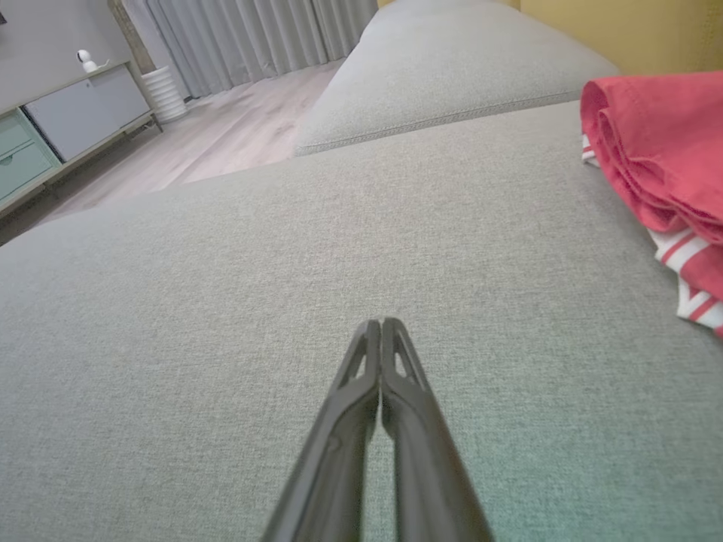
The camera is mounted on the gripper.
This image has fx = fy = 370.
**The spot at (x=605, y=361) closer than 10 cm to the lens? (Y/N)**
N

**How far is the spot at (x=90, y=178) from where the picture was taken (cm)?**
Approximately 238 cm.

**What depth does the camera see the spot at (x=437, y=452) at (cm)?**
Close to 6 cm.

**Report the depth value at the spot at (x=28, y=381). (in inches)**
It's about 10 in away.

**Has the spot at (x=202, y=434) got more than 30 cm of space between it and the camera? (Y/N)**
N

